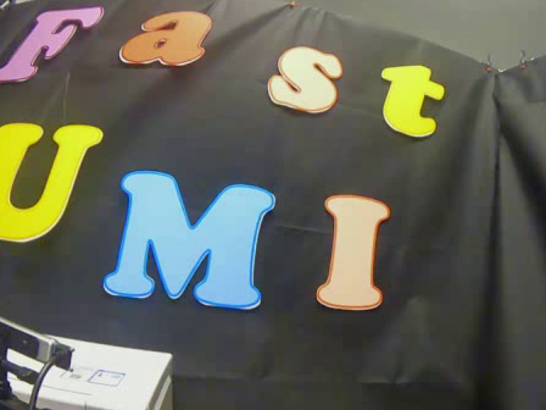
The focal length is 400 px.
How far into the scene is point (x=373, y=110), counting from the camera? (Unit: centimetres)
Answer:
Roughly 102.4 cm
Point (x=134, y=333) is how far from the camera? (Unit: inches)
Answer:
Roughly 30.3 in
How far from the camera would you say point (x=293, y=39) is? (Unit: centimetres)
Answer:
Roughly 105.4 cm
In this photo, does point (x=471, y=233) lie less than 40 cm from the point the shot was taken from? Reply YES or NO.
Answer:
NO
